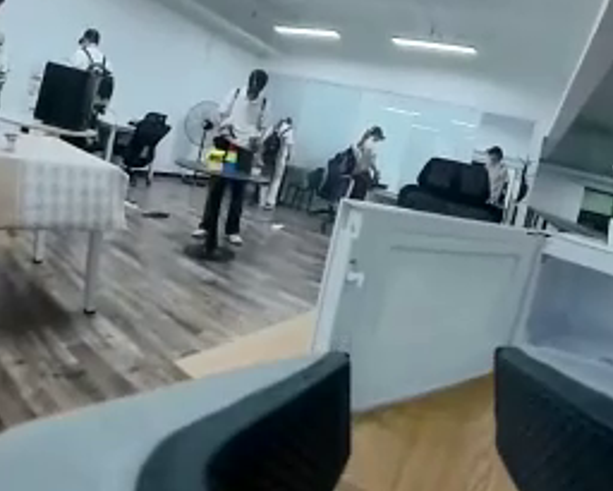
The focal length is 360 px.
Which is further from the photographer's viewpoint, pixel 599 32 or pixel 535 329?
pixel 599 32

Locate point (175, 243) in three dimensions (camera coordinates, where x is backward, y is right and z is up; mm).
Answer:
(-3410, -1179, 5)

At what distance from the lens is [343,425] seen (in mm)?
100

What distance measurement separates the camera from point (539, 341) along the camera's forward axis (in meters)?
0.580

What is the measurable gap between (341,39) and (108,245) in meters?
4.370

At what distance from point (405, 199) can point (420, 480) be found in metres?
1.437

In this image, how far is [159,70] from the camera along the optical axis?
4.817 m

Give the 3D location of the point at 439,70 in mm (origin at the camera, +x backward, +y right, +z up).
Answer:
(-4551, 1811, 2526)

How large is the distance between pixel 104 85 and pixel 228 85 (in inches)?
103.55

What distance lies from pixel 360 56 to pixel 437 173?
4.250 m

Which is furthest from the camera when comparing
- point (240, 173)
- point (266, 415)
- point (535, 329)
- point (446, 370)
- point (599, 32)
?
point (240, 173)

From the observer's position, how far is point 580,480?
0.055 meters

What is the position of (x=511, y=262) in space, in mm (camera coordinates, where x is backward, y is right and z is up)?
(-477, 296, -34)

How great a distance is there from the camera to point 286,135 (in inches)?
203.87

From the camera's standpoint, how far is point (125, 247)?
2.986 m

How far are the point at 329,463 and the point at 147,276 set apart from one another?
271.0 centimetres

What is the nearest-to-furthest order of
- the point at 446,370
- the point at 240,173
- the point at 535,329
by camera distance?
the point at 446,370, the point at 535,329, the point at 240,173

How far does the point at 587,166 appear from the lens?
16.363ft

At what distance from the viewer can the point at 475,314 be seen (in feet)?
1.587

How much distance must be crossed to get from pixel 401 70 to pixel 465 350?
16.937 feet

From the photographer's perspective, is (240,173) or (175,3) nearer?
(240,173)

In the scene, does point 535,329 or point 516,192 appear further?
point 516,192

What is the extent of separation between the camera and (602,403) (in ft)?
0.175
